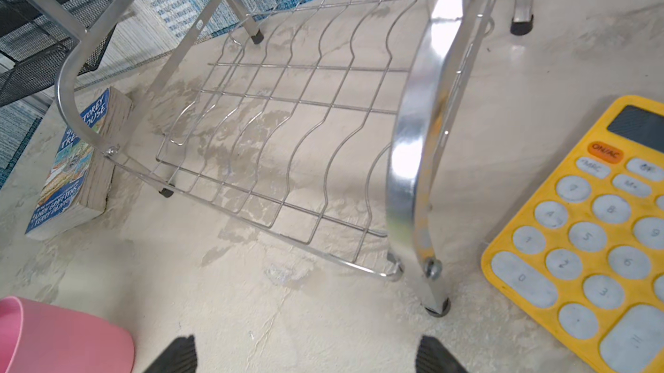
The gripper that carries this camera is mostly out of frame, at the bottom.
In the wrist camera view, aligning the jaws with the opaque pink cup @ 45,361 takes a move of 182 mm left and 121 mm down.
Out of the yellow calculator @ 624,255 and the steel dish rack @ 305,140, the TCP is closer to the yellow calculator.
The forward offset of the opaque pink cup @ 45,361 from the gripper's fingertips along the gripper's pointing direction is 86 mm.
